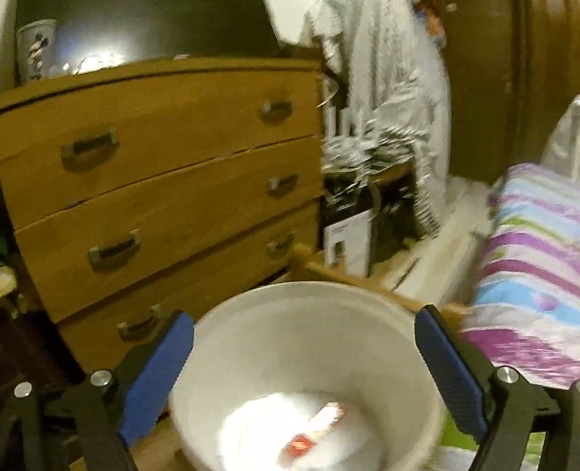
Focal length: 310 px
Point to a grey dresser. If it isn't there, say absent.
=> absent
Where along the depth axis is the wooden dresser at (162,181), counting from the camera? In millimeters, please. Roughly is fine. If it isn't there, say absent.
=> It's 535 mm away.
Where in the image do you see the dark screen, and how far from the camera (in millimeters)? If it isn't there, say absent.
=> (141,1), 573 mm
